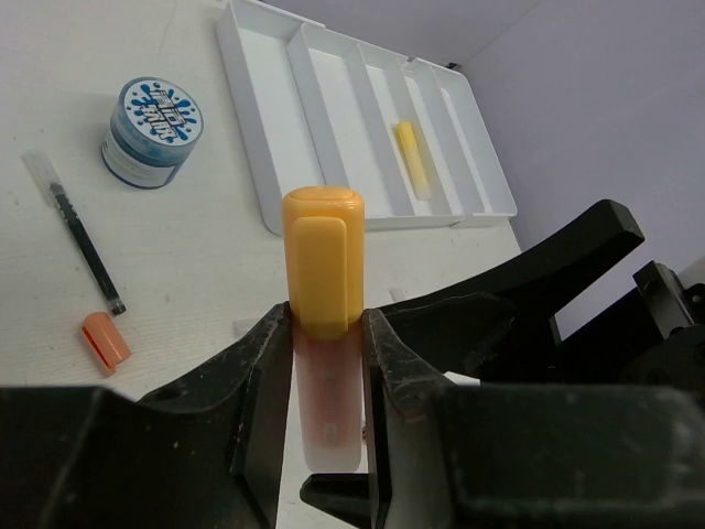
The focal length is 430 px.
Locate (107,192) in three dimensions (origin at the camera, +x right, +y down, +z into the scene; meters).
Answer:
(-0.198, -0.064, 0.358)

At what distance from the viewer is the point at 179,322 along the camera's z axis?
36.0cm

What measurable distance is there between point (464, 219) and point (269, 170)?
323 millimetres

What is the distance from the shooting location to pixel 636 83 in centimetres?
65.4

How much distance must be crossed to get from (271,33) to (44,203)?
1.129 ft

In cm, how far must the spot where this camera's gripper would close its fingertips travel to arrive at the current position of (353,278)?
2.9

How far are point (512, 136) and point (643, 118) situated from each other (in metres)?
0.21

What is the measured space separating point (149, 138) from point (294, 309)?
255 millimetres

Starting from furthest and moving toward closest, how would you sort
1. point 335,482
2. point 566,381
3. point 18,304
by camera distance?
1. point 18,304
2. point 566,381
3. point 335,482

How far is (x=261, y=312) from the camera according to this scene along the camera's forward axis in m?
0.41

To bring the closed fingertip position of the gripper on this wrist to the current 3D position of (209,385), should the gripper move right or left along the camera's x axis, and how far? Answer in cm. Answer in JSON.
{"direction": "left", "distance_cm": 2.0}

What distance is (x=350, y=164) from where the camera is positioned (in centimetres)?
54.9

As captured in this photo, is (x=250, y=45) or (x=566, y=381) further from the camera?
(x=250, y=45)

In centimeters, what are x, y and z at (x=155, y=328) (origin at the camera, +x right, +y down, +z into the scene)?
(-15.2, 4.9, 34.7)

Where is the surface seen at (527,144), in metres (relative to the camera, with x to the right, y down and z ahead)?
(0.334, -0.225, 0.784)

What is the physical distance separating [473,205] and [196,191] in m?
0.43

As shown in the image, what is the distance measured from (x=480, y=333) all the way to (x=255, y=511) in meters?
0.12

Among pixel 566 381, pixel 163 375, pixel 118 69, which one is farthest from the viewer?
pixel 118 69

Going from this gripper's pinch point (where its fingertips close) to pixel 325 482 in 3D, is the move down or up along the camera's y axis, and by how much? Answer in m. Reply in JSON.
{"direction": "down", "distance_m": 0.051}

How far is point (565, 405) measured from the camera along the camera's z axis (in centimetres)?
3.4

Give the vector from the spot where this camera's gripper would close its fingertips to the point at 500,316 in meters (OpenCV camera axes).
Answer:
(0.068, 0.002, 0.023)

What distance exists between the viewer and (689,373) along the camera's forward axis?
120mm

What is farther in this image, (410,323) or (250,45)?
(250,45)

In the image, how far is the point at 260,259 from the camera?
16.82 inches

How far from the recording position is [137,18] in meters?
0.43

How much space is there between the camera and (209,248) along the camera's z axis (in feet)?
1.31

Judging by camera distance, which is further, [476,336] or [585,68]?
[585,68]
